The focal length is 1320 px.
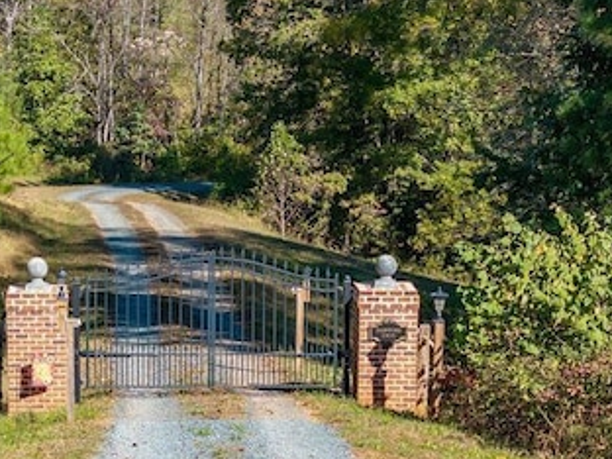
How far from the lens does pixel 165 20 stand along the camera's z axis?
6714 cm

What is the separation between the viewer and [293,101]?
41.1m

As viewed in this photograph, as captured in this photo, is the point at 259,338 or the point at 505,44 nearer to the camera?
the point at 259,338

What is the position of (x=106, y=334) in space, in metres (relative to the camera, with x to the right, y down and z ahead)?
(-3.26, 1.71, 21.36)

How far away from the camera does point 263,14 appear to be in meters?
41.9

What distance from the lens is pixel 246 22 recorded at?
146ft

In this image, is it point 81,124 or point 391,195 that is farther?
point 81,124

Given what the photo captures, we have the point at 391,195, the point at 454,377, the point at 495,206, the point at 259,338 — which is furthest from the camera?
the point at 391,195

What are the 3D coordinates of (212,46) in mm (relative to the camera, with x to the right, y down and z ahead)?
(-4866, -9506, 69134)

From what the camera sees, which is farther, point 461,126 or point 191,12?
point 191,12

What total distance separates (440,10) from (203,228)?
913 centimetres

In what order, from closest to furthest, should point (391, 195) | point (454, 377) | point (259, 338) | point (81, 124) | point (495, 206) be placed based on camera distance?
point (454, 377) → point (259, 338) → point (495, 206) → point (391, 195) → point (81, 124)

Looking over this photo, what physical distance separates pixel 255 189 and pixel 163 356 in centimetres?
2283

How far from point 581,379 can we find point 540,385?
483 millimetres

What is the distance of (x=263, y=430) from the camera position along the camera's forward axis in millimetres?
15940

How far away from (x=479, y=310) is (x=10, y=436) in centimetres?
611

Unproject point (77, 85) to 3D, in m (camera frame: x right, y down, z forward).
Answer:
(-10.90, -6.88, 62.82)

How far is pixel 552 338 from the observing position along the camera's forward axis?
55.2 ft

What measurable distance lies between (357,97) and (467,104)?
10.4 ft

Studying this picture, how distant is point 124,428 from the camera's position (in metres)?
16.0

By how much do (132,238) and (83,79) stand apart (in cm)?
2959

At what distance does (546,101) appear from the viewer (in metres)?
22.8

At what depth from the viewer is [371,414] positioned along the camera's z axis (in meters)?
17.2
